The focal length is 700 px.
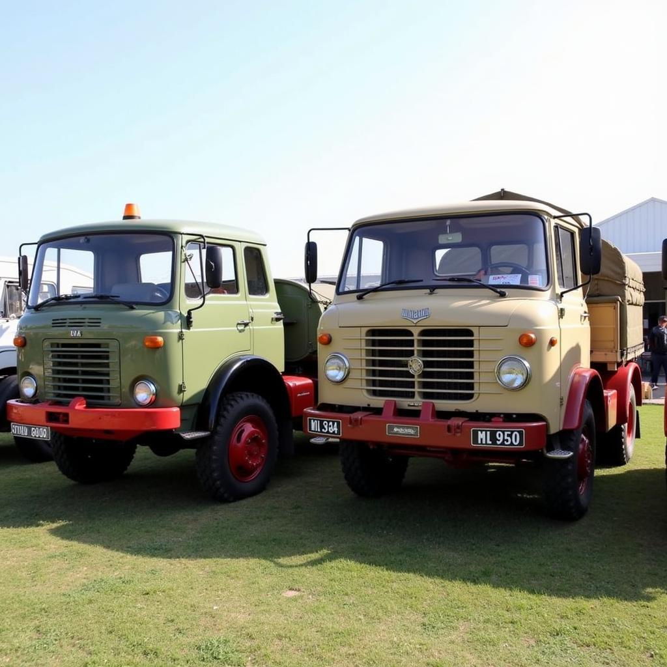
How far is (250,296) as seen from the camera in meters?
7.16

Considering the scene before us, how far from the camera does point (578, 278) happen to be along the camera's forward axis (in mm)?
6445

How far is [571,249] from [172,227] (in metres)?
3.63

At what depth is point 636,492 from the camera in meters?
6.64

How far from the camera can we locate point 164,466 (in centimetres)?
827

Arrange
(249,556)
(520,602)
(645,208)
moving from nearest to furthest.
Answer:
(520,602), (249,556), (645,208)

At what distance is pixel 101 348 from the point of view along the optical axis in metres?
6.07

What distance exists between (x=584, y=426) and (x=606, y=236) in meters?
20.9

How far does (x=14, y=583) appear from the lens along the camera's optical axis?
461cm

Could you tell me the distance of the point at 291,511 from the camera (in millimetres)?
6156

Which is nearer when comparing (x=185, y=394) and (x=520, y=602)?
(x=520, y=602)

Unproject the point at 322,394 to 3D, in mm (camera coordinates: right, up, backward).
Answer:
(-91, -517, -5934)

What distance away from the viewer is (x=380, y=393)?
5.67 meters

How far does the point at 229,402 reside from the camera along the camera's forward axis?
655 centimetres

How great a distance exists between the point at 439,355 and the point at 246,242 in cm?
272

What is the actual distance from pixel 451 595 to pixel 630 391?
13.2 ft

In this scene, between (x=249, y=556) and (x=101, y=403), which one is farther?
(x=101, y=403)

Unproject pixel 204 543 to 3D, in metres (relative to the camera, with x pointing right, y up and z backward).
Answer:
(-0.98, -1.60, -5.32)

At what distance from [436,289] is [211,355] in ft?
7.20

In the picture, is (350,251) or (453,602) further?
(350,251)

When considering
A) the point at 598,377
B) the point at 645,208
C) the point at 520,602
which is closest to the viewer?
the point at 520,602

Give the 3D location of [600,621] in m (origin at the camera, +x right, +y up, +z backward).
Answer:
(1.47, -1.59, -3.85)

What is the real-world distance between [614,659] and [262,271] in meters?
5.07
